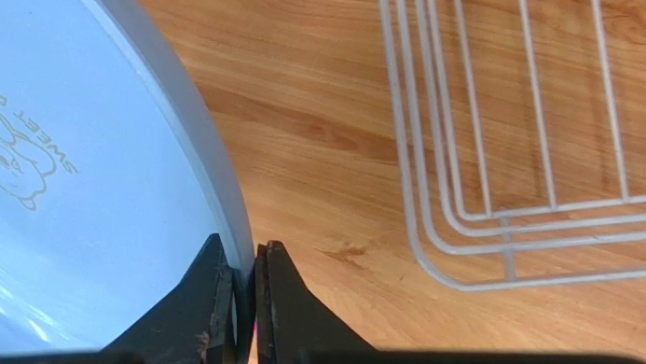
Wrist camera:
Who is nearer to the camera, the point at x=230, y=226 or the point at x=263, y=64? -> The point at x=230, y=226.
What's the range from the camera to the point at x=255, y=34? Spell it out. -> Thirty-six centimetres.
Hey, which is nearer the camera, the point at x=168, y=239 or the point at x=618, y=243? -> The point at x=168, y=239.
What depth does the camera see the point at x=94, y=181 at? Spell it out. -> Sixteen centimetres.
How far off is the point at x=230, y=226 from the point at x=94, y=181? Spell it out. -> Six centimetres.
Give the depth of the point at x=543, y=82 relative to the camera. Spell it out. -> Thirty-two centimetres.
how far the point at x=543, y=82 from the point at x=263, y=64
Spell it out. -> Fifteen centimetres.
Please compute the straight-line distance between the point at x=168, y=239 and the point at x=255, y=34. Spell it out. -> Twenty-three centimetres.
